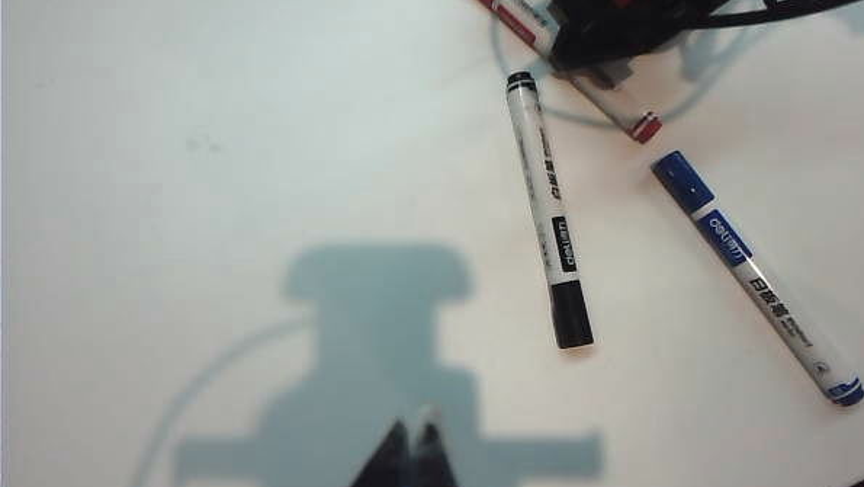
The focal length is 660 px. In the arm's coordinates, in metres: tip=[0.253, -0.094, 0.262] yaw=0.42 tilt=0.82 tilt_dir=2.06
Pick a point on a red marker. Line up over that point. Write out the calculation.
Red marker: pixel (641, 124)
Where the gripper would land: (485, 414)
Gap right in the picture ≈ 0.079 m
Gap up in the picture ≈ 0.145 m
Picture right, in the arm's axes = (cos(yaw), sin(yaw)) = (cos(0.42), sin(0.42)) = (0.913, 0.408)
Picture up, in the arm's axes = (-sin(yaw), cos(yaw)) = (-0.408, 0.913)
Move = gap right × picture right + gap up × picture up = 0.079 × (0.913, 0.408) + 0.145 × (-0.408, 0.913) = (0.013, 0.165) m
Target = tip + move = (0.253, -0.094) + (0.013, 0.165) = (0.266, 0.071) m
Length of the move = √(0.013² + 0.165²) = 0.166 m
Lined up before moving (within 0.02 m)? 0.166 ≥ 0.02, so no
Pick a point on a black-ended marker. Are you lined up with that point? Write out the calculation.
Black-ended marker: pixel (569, 313)
Where the gripper would land: (485, 414)
Gap right in the picture ≈ 0.041 m
Gap up in the picture ≈ 0.047 m
Picture right, in the arm's axes = (cos(yaw), sin(yaw)) = (cos(0.42), sin(0.42)) = (0.913, 0.408)
Picture up, in the arm's axes = (-sin(yaw), cos(yaw)) = (-0.408, 0.913)
Move = gap right × picture right + gap up × picture up = 0.041 × (0.913, 0.408) + 0.047 × (-0.408, 0.913) = (0.018, 0.060) m
Target = tip + move = (0.253, -0.094) + (0.018, 0.060) = (0.271, -0.034) m
Length of the move = √(0.018² + 0.060²) = 0.063 m
Lined up (within 0.02 m)? 0.063 ≥ 0.02, so no
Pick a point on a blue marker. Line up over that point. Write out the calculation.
Blue marker: pixel (808, 343)
Where the gripper would land: (485, 414)
Gap right in the picture ≈ 0.153 m
Gap up in the picture ≈ 0.037 m
Picture right, in the arm's axes = (cos(yaw), sin(yaw)) = (cos(0.42), sin(0.42)) = (0.913, 0.408)
Picture up, in the arm's axes = (-sin(yaw), cos(yaw)) = (-0.408, 0.913)
Move = gap right × picture right + gap up × picture up = 0.153 × (0.913, 0.408) + 0.037 × (-0.408, 0.913) = (0.125, 0.096) m
Target = tip + move = (0.253, -0.094) + (0.125, 0.096) = (0.378, 0.002) m
Length of the move = √(0.125² + 0.096²) = 0.158 m
Lined up before moving (within 0.02 m)? 0.158 ≥ 0.02, so no
